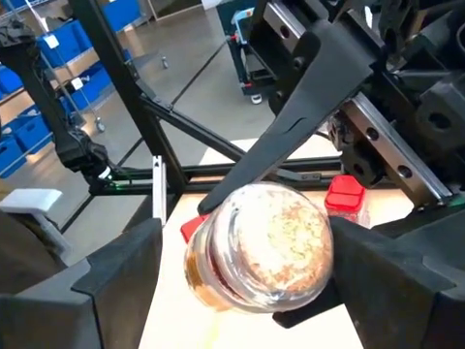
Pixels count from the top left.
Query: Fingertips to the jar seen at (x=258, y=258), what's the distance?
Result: Roughly 2.4 cm.
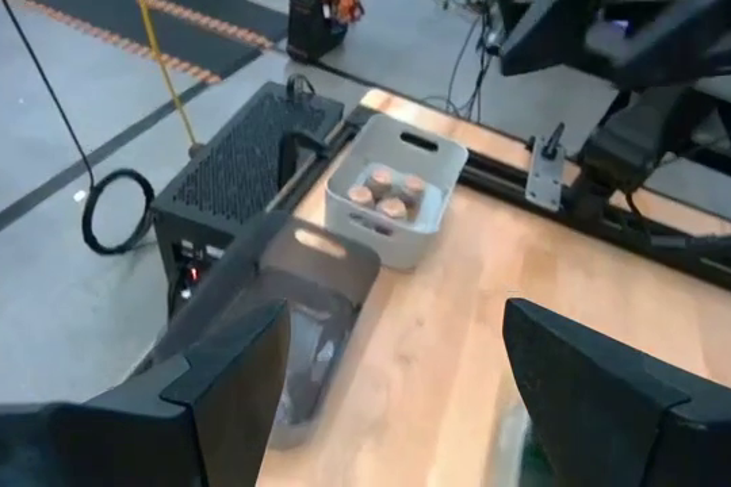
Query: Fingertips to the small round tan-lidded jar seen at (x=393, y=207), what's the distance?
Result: Roughly 41.6 cm.
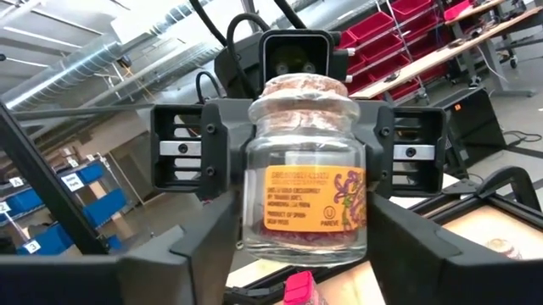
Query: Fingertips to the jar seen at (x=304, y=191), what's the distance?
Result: Roughly 3.0 cm.
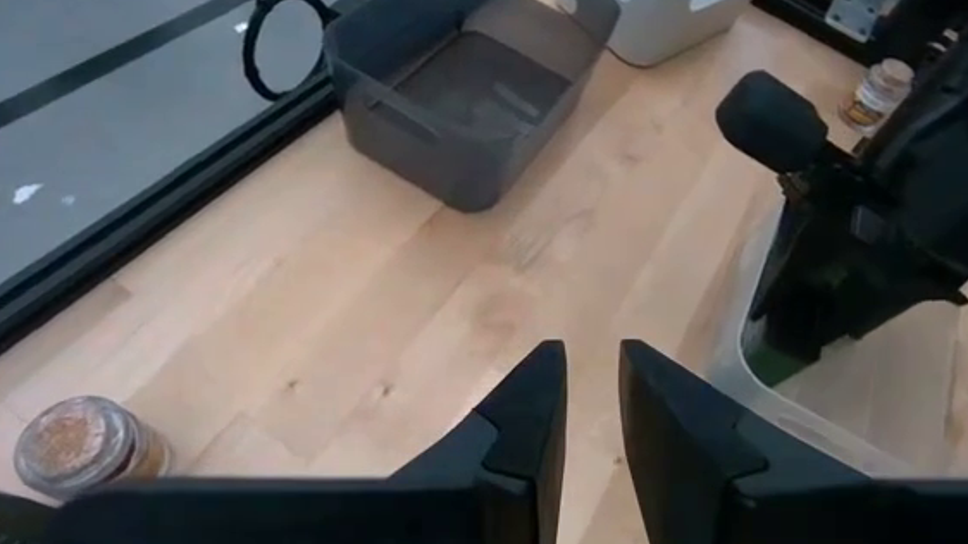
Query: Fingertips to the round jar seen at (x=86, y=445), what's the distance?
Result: Roughly 22.6 cm.
